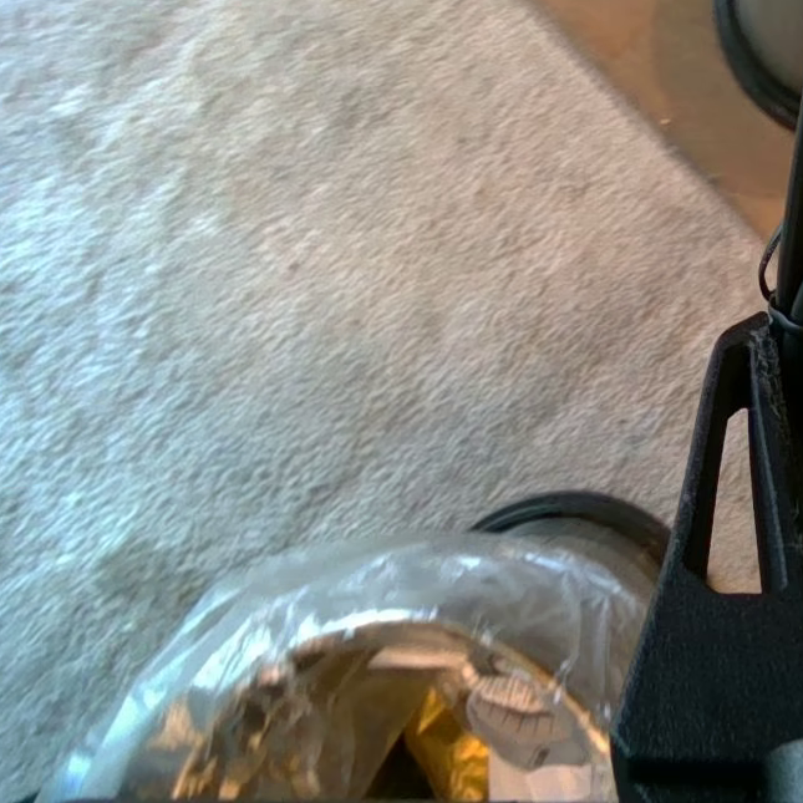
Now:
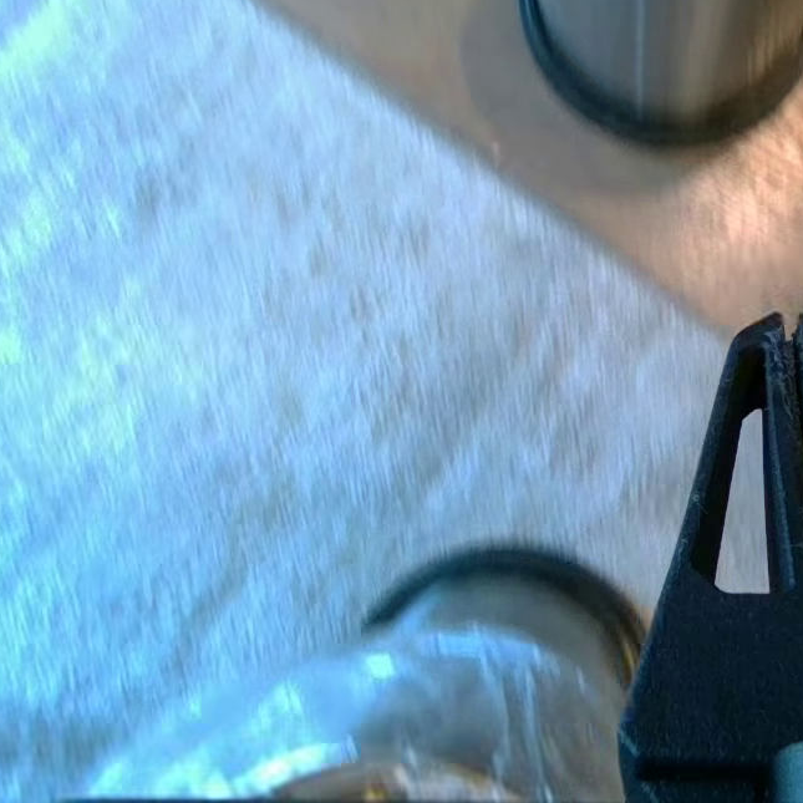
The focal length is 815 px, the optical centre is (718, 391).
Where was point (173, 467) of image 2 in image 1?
[320, 363]
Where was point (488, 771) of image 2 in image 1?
[555, 675]
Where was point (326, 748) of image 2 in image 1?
[411, 614]
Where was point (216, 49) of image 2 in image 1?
out of view
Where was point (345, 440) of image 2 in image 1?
[474, 368]
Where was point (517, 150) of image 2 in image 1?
[686, 123]
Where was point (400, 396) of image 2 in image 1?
[532, 337]
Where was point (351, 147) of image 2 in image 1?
[535, 97]
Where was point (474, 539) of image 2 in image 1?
[573, 486]
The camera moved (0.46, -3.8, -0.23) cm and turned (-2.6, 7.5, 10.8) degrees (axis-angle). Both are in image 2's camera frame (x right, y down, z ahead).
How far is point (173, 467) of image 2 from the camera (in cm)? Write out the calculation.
In image 1: (320, 363)
Lens distortion: small
Corrected for the turn = (320, 363) rotated by (2.6, -7.5, -10.8) degrees = (177, 414)
Parallax in y = 414 - 467 = -53 px
Pixels from centre = 414 - 391 = 23 px
Depth = (focal length * move down - pixels from centre * move ahead) / parallax = (815 * (-3.8) - 23 * (-0.23)) / (-53) = (-3097 - (-5.29)) / (-53) = -3091.71 / (-53) = 58.3 cm
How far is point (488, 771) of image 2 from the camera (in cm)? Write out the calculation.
In image 1: (555, 675)
Lens distortion: small
Corrected for the turn = (555, 675) rotated by (2.6, -7.5, -10.8) degrees = (499, 678)
Parallax in y = 678 - 771 = -93 px
Pixels from centre = 678 - 391 = 287 px
Depth = (focal length * move down - pixels from centre * move ahead) / parallax = (815 * (-3.8) - 287 * (-0.23)) / (-93) = (-3097 - (-66.01)) / (-93) = -3030.99 / (-93) = 32.6 cm
